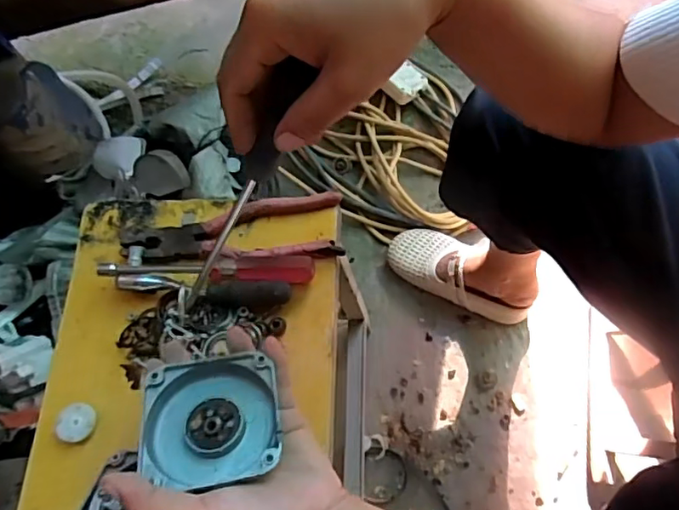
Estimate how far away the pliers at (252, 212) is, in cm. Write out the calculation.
Edges: (123, 252), (341, 195)
True size across the view ≈ 20.0 cm
Size in pixels = √((341 − 123)² + (252 − 195)²) = 225 px
Focal length ≈ 540 px
Depth = focal length × true size ÷ size in pixels = 540 × 20.0 ÷ 225 = 48.0 cm
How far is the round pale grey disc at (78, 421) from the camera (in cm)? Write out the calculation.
Edges: (54, 423), (96, 423)
True size across the view ≈ 3.3 cm
Size in pixels = 96 − 54 = 42 px
Depth = focal length × true size ÷ size in pixels = 540 × 3.3 ÷ 42 = 42.4 cm
